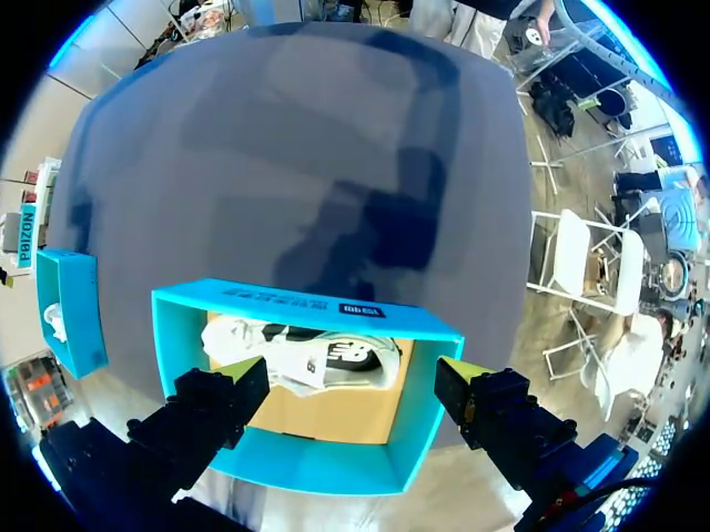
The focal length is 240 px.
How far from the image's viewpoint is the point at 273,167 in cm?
34.2

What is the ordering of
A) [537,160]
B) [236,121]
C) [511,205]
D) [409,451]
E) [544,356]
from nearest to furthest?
[409,451]
[236,121]
[511,205]
[537,160]
[544,356]

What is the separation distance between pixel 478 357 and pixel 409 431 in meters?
0.196

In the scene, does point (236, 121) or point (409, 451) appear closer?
point (409, 451)

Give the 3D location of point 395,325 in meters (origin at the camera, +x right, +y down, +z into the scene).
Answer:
(0.046, 0.059, 0.248)

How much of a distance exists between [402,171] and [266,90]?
0.308 m

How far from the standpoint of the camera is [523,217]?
0.374 m

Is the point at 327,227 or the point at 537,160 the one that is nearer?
the point at 327,227

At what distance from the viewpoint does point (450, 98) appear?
348 millimetres

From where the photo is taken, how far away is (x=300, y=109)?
0.336 meters

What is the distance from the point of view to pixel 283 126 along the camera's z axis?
33.7 cm

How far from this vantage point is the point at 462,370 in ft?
0.306

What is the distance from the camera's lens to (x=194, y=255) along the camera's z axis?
34.3 cm

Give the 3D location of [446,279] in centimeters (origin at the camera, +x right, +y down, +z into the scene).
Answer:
(15.6, 1.4, 37.0)

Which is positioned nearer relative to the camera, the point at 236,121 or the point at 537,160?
the point at 236,121

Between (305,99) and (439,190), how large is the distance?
291 mm

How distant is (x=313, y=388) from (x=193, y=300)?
17.3cm

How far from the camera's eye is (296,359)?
25.8 centimetres

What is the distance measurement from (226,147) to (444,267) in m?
0.435

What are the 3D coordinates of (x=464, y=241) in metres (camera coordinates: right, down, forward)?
(0.190, -0.052, 0.368)

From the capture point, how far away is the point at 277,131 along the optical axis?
0.337m

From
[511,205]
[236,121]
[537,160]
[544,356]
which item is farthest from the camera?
[544,356]

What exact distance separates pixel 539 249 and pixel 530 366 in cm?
84.8
